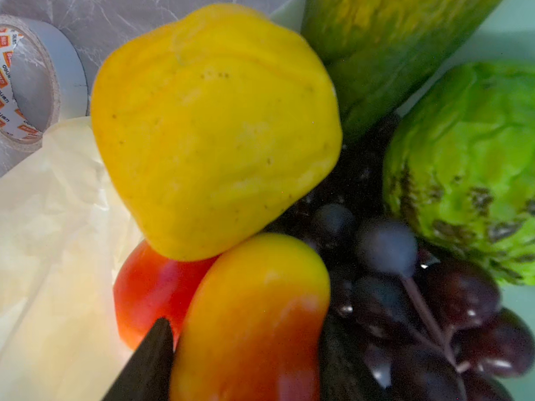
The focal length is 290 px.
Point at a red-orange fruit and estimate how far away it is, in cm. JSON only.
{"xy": [250, 287], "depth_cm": 7.7}
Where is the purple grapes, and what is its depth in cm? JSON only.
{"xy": [443, 318], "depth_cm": 8.3}
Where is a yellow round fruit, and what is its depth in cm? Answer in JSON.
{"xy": [213, 129], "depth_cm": 7.0}
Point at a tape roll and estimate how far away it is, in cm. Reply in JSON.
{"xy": [21, 85], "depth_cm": 24.8}
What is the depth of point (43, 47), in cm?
20.1
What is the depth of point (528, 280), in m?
0.090
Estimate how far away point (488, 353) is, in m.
0.081
